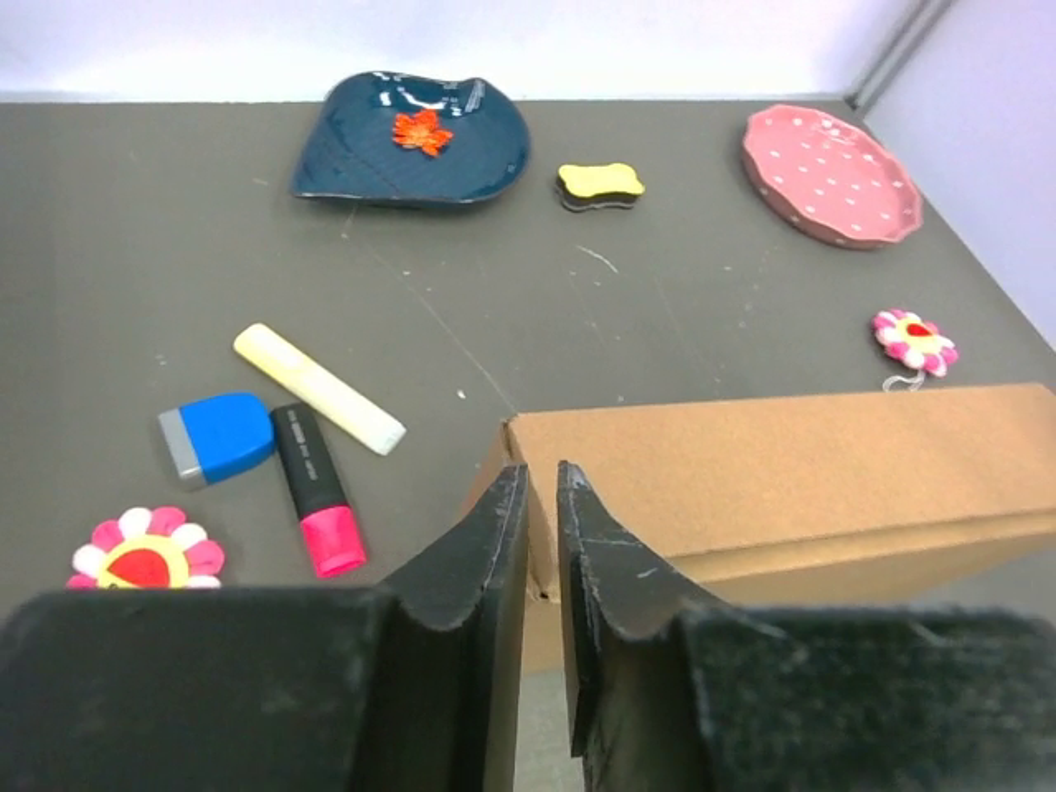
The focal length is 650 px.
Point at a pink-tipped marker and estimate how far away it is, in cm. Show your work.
Location: (324, 512)
Edge pixels: (291, 496), (338, 481)
Apparent size = √((338 − 291)² + (496 − 481)²) = 49 px
Real size ≈ 2.6 cm
Distance from the camera = focal length × real size / apparent size = 650 × 2.6 / 49 = 34.5 cm
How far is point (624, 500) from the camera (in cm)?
19.7
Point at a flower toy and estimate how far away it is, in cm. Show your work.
Location: (144, 548)
Edge pixels: (80, 547), (221, 547)
Apparent size = 221 − 80 = 141 px
Real size ≈ 6.5 cm
Distance from the camera = focal length × real size / apparent size = 650 × 6.5 / 141 = 30.0 cm
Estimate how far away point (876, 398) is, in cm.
25.6
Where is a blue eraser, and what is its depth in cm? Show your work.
Location: (218, 436)
Edge pixels: (207, 399), (232, 474)
Apparent size = √((232 − 207)² + (474 − 399)²) = 79 px
Real size ≈ 4.5 cm
Distance from the camera = focal length × real size / apparent size = 650 × 4.5 / 79 = 37.0 cm
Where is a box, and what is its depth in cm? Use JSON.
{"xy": [848, 495], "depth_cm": 21.5}
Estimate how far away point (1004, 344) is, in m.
0.61
